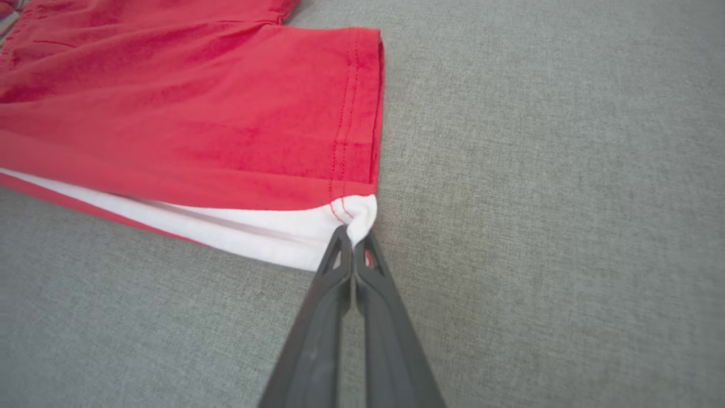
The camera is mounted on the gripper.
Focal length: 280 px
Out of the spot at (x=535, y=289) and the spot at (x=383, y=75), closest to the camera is the spot at (x=535, y=289).
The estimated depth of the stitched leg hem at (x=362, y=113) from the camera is 0.138 m.
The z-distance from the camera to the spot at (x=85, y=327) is 0.120 m.
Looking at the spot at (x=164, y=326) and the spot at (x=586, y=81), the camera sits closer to the spot at (x=164, y=326).
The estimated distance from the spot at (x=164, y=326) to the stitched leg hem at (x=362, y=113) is 0.130 m.
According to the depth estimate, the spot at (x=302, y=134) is 0.137 m from the camera.
